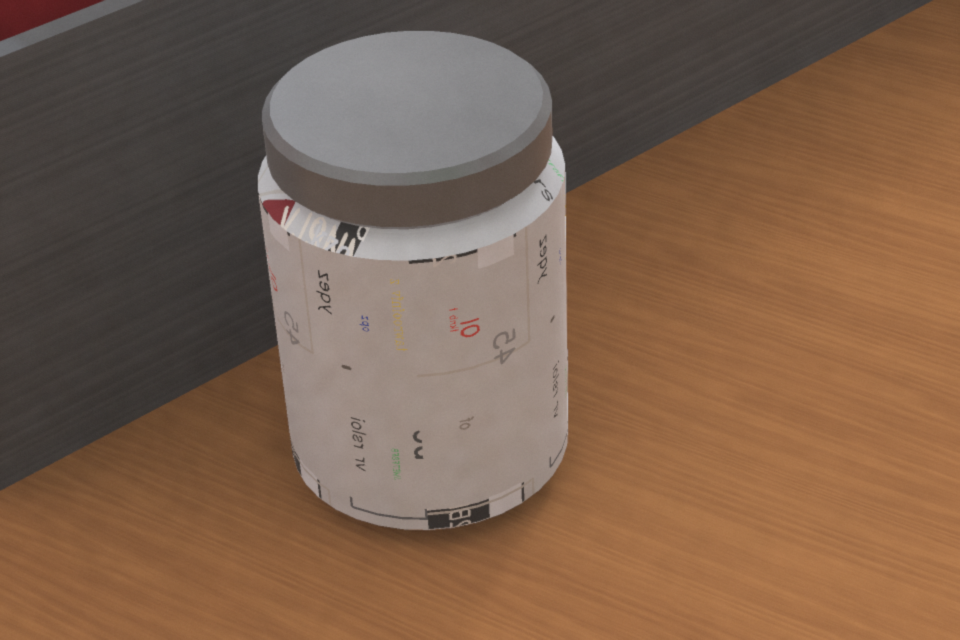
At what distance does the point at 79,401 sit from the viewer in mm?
502

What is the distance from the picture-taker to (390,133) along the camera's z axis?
425 millimetres

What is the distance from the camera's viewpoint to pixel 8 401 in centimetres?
48.6

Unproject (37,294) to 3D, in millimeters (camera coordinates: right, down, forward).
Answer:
(-111, -6, 476)

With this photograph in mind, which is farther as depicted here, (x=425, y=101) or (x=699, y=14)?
(x=699, y=14)

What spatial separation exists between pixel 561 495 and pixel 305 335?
0.085 m

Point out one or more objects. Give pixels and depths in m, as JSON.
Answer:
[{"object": "jar", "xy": [418, 276], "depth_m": 0.424}]

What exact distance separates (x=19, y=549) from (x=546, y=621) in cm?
13.6

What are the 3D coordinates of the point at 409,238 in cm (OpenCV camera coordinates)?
(-1.6, -1.8, 42.1)

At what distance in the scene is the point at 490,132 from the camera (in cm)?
42.4

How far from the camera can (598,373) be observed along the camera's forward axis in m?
0.527

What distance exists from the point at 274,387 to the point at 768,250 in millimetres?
156

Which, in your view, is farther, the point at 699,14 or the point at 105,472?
the point at 699,14

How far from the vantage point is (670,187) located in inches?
23.58

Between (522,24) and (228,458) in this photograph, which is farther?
(522,24)

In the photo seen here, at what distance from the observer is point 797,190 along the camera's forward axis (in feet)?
1.952

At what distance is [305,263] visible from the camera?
0.432 meters

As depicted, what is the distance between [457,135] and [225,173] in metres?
0.098
